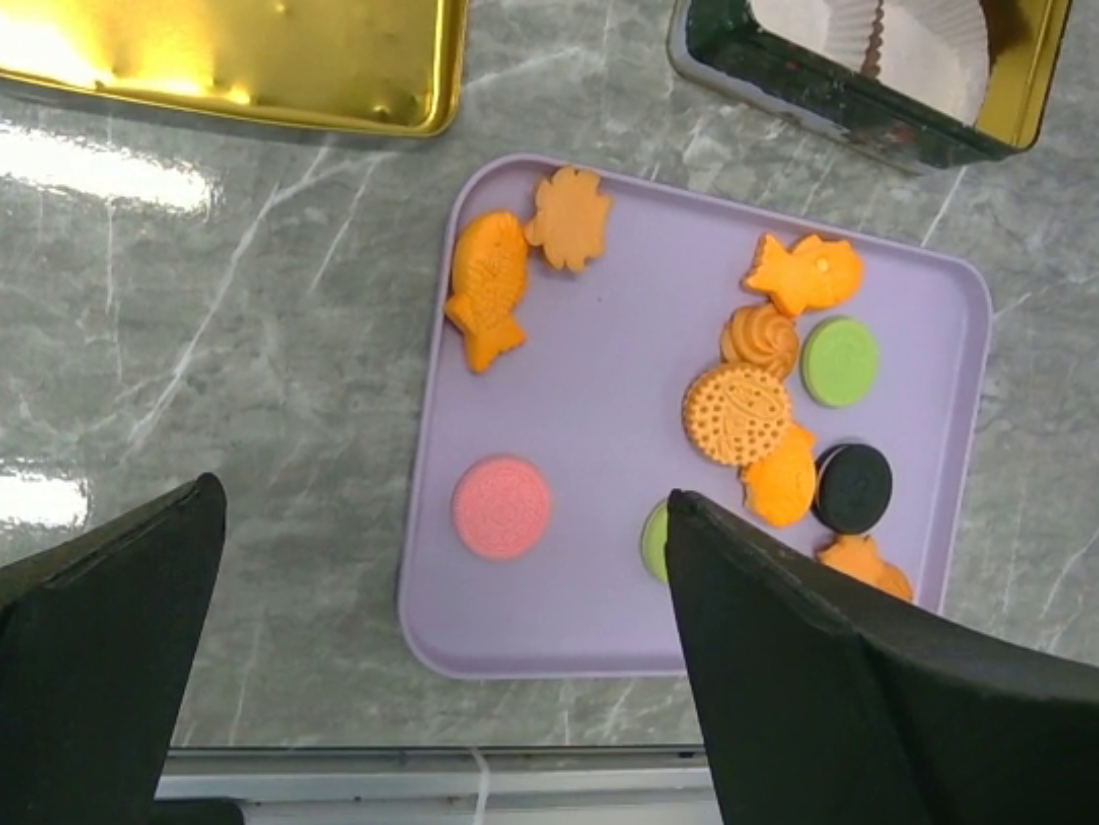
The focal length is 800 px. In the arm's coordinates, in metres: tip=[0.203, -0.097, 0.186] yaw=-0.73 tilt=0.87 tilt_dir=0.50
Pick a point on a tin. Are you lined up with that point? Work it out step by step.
Tin: at (842, 110)
Spot straight below the gripper: (294, 418)
Error right in the picture ≈ 0.237 m
Error up in the picture ≈ 0.138 m
Picture right, in the arm's axes = (cos(yaw), sin(yaw)) = (cos(-0.73), sin(-0.73)) = (0.745, -0.667)
Picture up, in the arm's axes = (-sin(yaw), cos(yaw)) = (0.667, 0.745)
Move = error right · picture right + error up · picture up = 0.237 · (0.745, -0.667) + 0.138 · (0.667, 0.745) = (0.269, -0.055) m
Goal = tip + move = (0.203, -0.097) + (0.269, -0.055) = (0.472, -0.152) m
Distance to move = √(0.269² + (-0.055)²) = 0.275 m
Lined up (within 0.02 m)? 0.275 ≥ 0.02, so no
